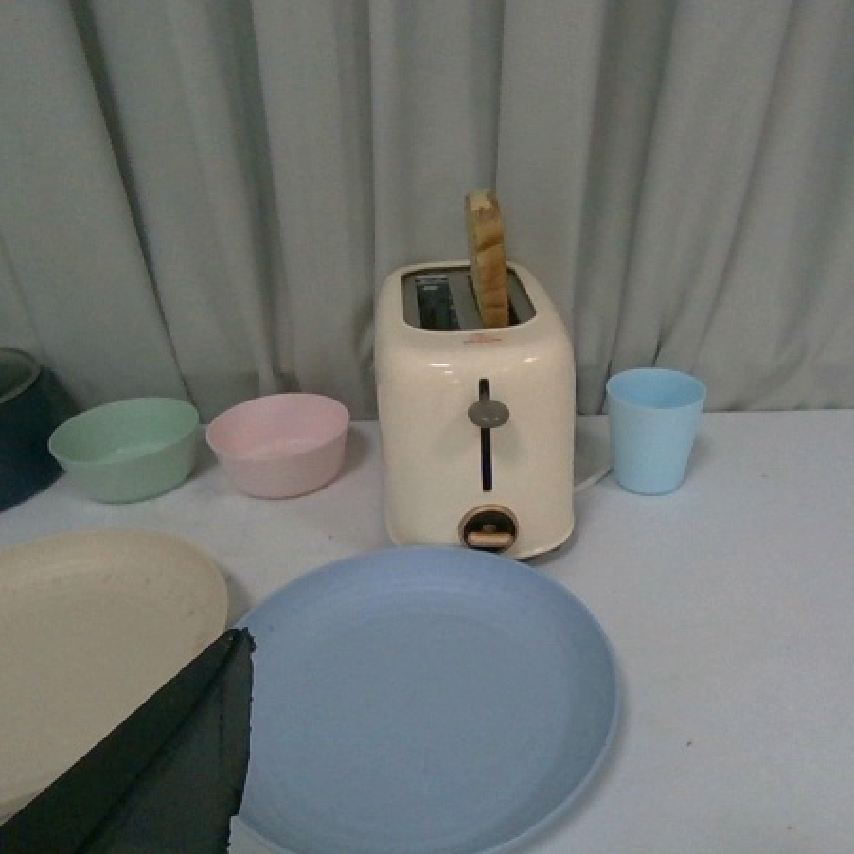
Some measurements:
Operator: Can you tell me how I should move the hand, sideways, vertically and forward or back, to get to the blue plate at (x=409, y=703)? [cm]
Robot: left: 4.2 centimeters, down: 25.9 centimeters, forward: 22.3 centimeters
